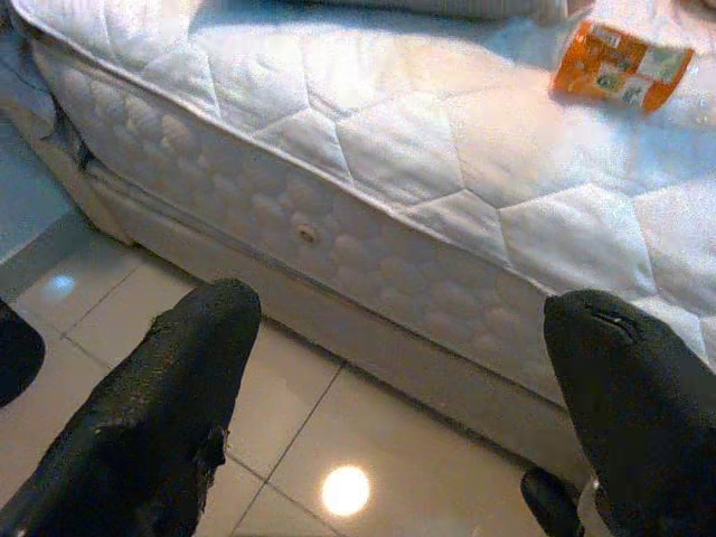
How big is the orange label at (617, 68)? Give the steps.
Actual size ~ 9.2 cm
Endpoints: (565, 54), (676, 84)
Size in pixels = sqrt((676 - 565)**2 + (84 - 54)**2) = 115 px
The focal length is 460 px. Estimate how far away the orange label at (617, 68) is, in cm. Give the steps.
Distance = focal length * actual size / size in pixels = 460 * 9.2 / 115 = 36.8 cm
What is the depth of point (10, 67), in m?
0.678
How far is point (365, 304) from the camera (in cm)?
66.5
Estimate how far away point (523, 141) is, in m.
0.412
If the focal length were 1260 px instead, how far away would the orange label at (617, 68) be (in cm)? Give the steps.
Distance = focal length * actual size / size in pixels = 1260 * 9.2 / 115 = 100.8 cm
